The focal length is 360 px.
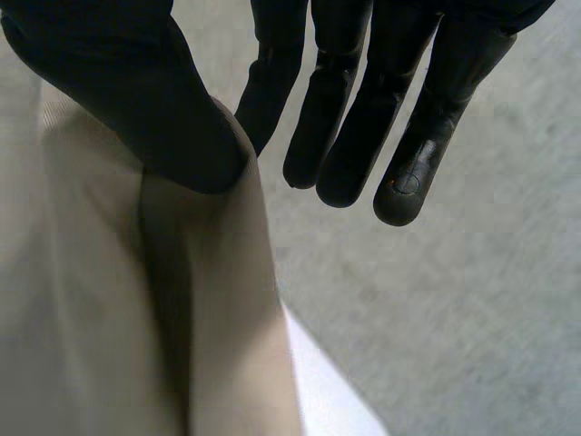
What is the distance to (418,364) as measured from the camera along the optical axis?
69.7 centimetres

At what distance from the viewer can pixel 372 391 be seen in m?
0.73

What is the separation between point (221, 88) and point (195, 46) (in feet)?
0.39

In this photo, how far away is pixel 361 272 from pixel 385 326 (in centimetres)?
11.8

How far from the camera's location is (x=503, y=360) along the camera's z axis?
2.132 feet

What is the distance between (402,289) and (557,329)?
266 mm

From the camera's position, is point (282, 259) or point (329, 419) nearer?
point (329, 419)

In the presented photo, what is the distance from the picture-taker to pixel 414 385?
0.70m

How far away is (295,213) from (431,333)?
1.168 ft

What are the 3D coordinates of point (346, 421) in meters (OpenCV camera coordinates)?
(0.105, 0.368, 0.634)

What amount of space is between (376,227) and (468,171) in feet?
0.65

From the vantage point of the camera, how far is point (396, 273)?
701mm

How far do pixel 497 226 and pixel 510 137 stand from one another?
0.522ft

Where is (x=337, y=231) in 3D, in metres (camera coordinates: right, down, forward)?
(0.102, 0.033, 0.732)

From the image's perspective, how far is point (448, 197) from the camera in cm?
66.3

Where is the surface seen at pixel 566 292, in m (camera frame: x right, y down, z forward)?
(0.483, 0.135, 0.613)

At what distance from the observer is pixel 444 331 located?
679 millimetres

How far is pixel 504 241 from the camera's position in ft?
2.10

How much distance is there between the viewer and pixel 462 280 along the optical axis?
26.15 inches

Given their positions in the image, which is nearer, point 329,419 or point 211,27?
point 329,419

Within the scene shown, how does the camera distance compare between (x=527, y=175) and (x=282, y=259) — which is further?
(x=282, y=259)
